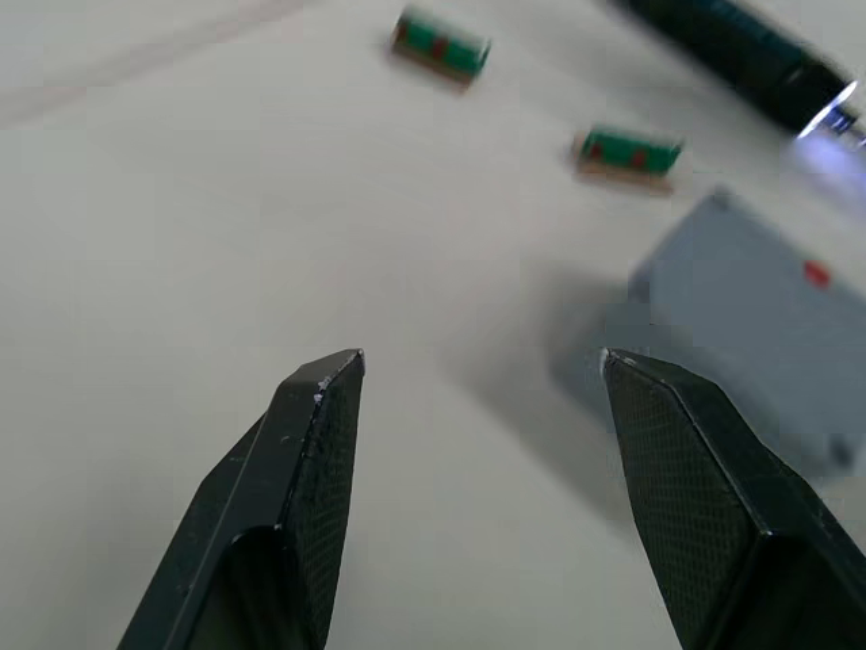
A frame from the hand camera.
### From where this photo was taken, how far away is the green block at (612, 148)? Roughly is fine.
around 27 cm

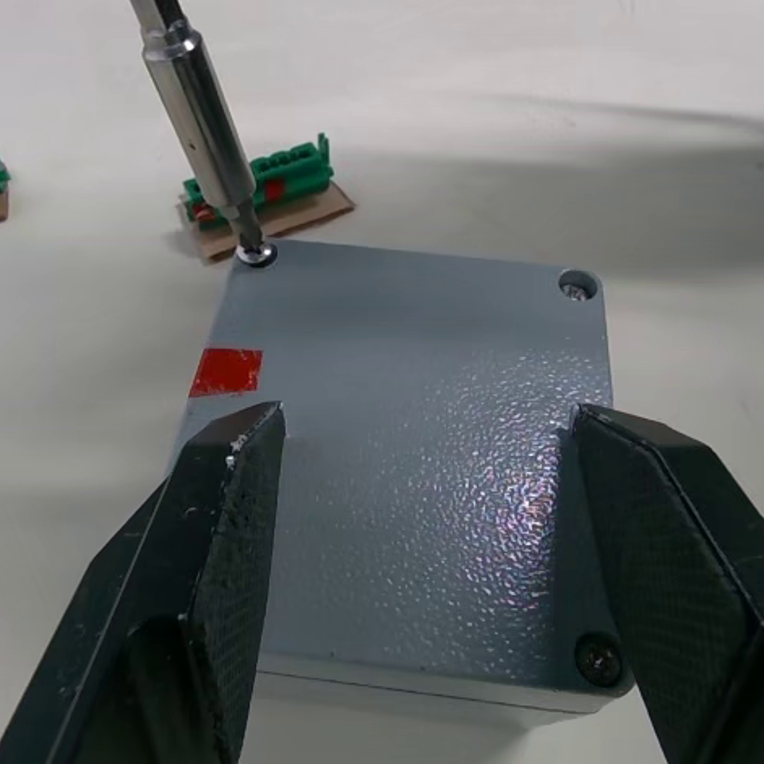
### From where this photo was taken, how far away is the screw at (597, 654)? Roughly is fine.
around 8 cm

